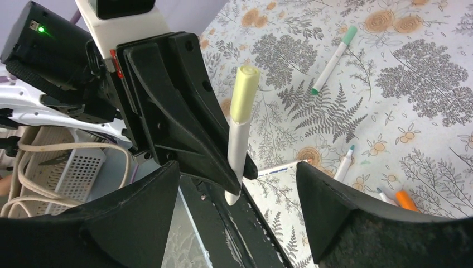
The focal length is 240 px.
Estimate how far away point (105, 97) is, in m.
0.25
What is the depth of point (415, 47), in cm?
32.6
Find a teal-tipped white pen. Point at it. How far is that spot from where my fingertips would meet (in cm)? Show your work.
Where the fingertips would meet: pixel (237, 165), depth ≈ 14.9 cm
Teal-tipped white pen: pixel (350, 33), depth ≈ 38.1 cm
Ahead = object depth - fingertip depth = 38.1 - 14.9 = 23.2 cm
Right of the fingertips ≈ 17.9 cm
Down from the fingertips ≈ -18.1 cm
Straight-line distance = sqrt(ahead^2 + right^2 + down^2) = sqrt(23.2^2 + 17.9^2 + (-18.1)^2) = 34.4 cm
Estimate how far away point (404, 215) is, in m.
0.07
